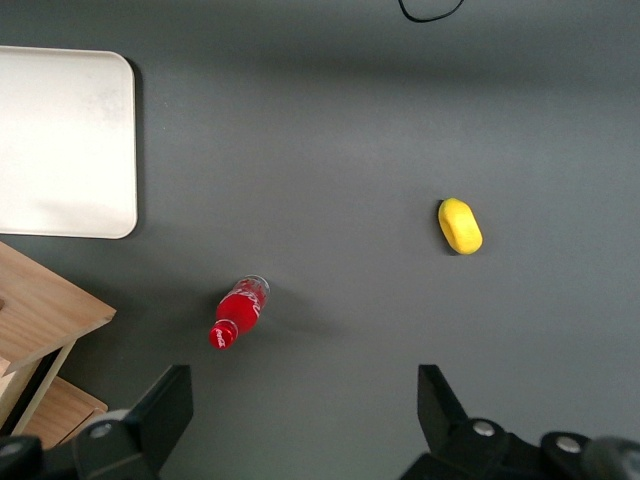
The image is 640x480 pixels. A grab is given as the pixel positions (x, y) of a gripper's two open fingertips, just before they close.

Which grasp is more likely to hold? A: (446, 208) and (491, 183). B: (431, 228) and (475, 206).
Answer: B

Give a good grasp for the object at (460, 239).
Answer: [[435, 234], [477, 216]]

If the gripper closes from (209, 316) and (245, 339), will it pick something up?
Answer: Yes

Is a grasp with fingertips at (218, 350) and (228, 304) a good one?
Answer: Yes

